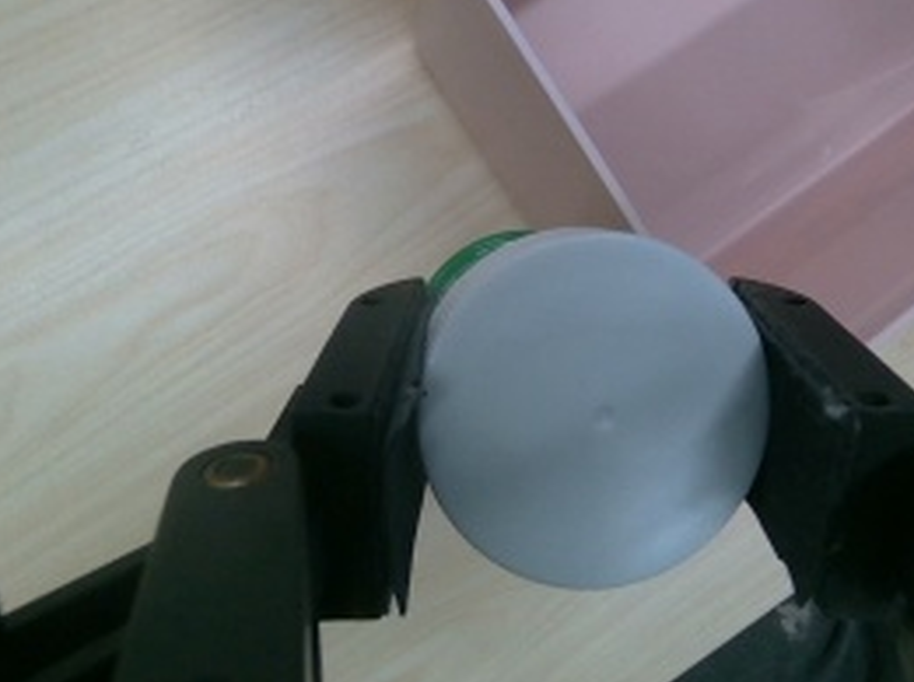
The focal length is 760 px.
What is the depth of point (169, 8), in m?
0.268
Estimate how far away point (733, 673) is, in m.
0.402
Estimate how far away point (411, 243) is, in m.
0.292
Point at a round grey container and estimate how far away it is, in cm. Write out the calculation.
Location: (593, 382)
Opposite edges: (574, 585), (616, 231)
Size in the image = √((616 − 574)² + (585 − 231)²) = 356 px
Physical size ≈ 4.0 cm
Distance from the camera = focal length × physical size ÷ size in the image = 760 × 4.0 ÷ 356 = 8.5 cm
